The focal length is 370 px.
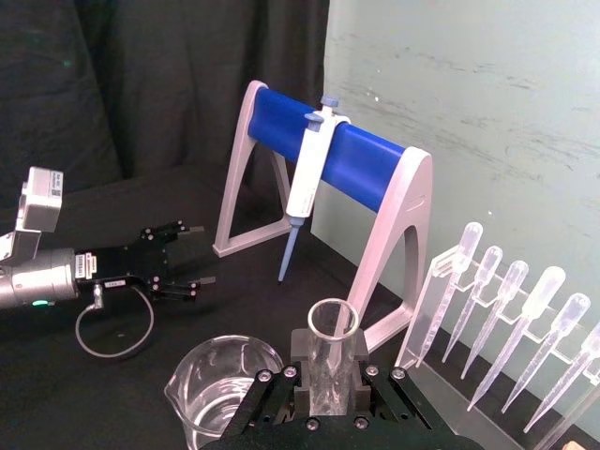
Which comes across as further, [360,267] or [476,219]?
[476,219]

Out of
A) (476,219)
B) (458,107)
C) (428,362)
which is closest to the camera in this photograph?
(428,362)

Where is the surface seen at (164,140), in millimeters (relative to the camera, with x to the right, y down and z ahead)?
(-304, -194, 831)

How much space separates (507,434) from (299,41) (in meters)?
0.792

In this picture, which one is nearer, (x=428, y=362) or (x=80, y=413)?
(x=80, y=413)

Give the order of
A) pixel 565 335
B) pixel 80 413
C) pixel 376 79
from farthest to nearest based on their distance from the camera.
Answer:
1. pixel 376 79
2. pixel 80 413
3. pixel 565 335

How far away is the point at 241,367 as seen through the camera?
1.196 feet

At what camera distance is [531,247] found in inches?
26.56

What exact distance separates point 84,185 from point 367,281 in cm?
65.3

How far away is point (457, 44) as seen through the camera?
0.659 metres

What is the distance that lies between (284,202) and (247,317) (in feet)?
0.761

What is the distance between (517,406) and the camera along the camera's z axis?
0.430 m

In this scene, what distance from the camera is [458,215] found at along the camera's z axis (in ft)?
2.528

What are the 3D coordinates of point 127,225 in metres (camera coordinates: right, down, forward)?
(-0.317, -0.001, 0.681)

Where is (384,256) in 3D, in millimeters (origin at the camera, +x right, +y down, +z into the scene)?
(88, 31, 378)

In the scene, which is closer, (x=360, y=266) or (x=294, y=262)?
(x=360, y=266)

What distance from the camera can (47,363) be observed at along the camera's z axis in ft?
1.433

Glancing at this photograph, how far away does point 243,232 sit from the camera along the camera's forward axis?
68.8 cm

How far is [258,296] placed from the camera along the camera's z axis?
55.2cm

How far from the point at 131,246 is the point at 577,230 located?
26.92 inches

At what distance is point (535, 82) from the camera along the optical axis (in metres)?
0.586

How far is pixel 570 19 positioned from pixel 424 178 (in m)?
0.411

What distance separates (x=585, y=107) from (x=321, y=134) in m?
0.439
